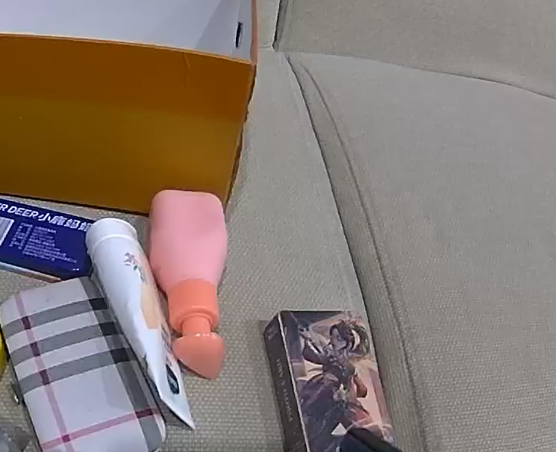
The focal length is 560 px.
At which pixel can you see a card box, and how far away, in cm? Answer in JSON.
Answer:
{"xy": [327, 384], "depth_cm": 28.2}

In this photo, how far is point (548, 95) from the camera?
71.0 centimetres

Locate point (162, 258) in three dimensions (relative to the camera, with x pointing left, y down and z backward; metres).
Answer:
(0.059, 0.016, -0.288)

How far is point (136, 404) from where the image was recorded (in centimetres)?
24.4

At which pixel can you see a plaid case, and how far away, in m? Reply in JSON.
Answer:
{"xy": [84, 384], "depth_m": 0.242}

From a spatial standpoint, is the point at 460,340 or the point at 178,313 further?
the point at 460,340

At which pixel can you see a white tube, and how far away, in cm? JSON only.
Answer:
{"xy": [139, 308], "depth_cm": 25.0}

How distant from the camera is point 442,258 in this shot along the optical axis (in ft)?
1.303

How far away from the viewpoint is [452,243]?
413 mm

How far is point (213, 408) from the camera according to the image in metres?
0.276

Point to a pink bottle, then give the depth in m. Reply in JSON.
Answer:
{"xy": [189, 271], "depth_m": 0.284}

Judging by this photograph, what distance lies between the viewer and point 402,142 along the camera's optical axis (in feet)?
1.618

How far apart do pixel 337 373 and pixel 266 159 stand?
19.1 centimetres

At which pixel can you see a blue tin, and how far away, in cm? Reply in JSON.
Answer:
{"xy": [19, 236], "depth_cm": 29.6}

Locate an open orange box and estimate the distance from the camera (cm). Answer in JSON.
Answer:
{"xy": [31, 119], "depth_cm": 28.9}

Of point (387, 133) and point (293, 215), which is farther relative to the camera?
point (387, 133)

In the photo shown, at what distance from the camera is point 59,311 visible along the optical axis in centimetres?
26.5

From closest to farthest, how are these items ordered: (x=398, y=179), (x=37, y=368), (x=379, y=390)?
1. (x=37, y=368)
2. (x=379, y=390)
3. (x=398, y=179)

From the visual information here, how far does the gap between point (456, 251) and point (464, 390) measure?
4.61 inches

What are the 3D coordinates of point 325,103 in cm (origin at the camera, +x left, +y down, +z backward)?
(-4.5, -11.1, -51.0)

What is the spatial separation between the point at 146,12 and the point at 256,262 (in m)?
0.254

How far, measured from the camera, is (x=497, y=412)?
318 millimetres

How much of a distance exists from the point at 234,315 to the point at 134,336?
3.42 inches
